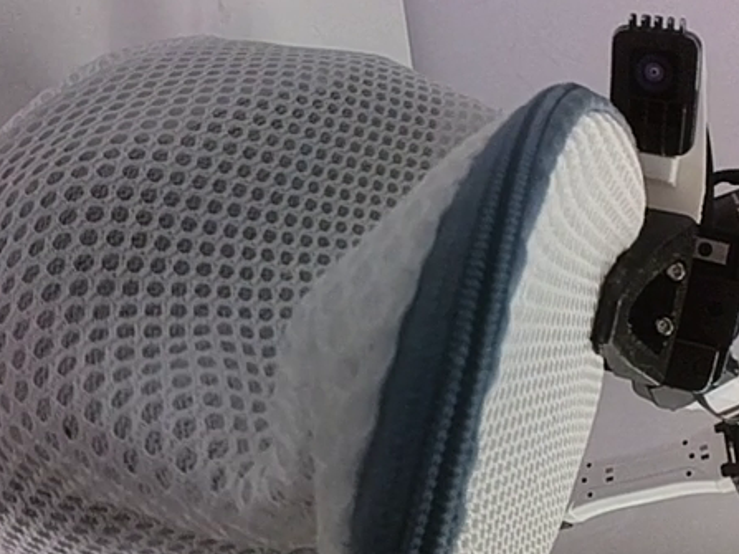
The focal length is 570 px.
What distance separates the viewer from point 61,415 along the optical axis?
0.290 feet

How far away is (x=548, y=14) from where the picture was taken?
0.77 m

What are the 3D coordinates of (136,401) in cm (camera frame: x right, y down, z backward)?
(-4.1, 2.2, -9.2)

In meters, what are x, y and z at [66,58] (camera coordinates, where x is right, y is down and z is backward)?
(-0.141, -0.100, -0.223)

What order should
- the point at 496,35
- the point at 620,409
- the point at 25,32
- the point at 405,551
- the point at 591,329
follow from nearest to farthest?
the point at 405,551, the point at 591,329, the point at 25,32, the point at 620,409, the point at 496,35

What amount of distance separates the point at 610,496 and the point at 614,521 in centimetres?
29.5

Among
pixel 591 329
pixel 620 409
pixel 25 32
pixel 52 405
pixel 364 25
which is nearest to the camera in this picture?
pixel 52 405

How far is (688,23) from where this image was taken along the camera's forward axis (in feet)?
2.27

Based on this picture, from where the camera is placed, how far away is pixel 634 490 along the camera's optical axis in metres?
0.50

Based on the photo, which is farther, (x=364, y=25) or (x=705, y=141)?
(x=364, y=25)

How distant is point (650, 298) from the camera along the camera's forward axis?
195 millimetres

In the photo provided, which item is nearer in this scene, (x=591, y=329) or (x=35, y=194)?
(x=35, y=194)

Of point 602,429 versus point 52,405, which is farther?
point 602,429

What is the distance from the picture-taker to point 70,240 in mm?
94

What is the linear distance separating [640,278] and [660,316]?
49 millimetres

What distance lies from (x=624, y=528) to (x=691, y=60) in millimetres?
768

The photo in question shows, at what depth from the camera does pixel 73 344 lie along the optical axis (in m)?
0.09

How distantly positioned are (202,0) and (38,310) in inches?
11.97

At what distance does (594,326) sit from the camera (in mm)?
150

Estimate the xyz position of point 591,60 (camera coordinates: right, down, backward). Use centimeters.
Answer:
(32.6, -32.1, -75.1)

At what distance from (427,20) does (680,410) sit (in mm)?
712

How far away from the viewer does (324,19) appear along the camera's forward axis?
51.4cm

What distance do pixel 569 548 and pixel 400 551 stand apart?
2.824 feet
